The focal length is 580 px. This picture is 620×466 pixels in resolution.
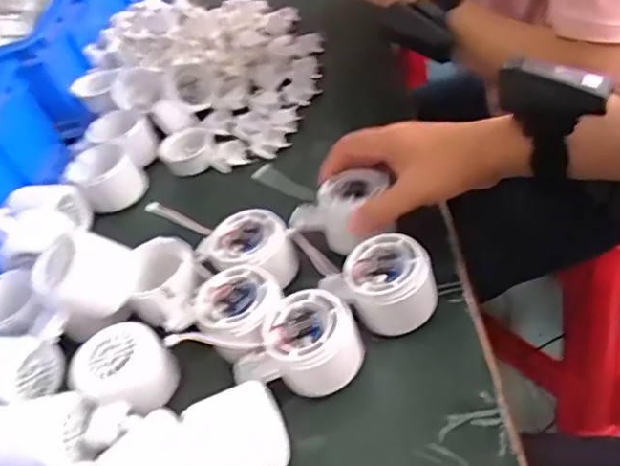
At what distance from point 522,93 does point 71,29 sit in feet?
1.845

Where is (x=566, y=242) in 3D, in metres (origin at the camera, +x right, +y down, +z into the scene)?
(0.322, 0.012, 0.692)

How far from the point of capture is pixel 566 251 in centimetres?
70.5

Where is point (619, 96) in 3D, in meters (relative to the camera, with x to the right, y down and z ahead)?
(0.196, -0.087, 0.344)

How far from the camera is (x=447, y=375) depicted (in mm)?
390

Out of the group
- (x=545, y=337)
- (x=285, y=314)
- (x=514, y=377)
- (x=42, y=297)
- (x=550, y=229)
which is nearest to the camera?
(x=285, y=314)

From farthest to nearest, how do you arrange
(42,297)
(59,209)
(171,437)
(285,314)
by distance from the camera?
(59,209) > (42,297) > (285,314) > (171,437)

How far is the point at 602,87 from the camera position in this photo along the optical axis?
13.75 inches

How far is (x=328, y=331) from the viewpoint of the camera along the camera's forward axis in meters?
0.384

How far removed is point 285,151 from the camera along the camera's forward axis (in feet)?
2.018

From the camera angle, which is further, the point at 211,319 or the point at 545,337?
the point at 545,337

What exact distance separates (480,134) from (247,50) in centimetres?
41.2

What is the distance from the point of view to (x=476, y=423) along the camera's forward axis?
36.0 cm

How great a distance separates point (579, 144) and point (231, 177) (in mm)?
348

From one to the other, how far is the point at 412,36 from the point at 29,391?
0.424 m

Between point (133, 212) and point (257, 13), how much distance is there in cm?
39.0

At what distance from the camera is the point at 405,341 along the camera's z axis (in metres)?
0.417

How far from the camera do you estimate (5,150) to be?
0.605m

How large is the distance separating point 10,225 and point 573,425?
96.3 centimetres

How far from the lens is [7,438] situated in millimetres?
400

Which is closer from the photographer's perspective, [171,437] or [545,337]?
[171,437]

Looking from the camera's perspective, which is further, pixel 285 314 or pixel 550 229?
pixel 550 229

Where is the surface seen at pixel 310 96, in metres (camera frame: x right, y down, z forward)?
(0.002, -0.154, 0.661)
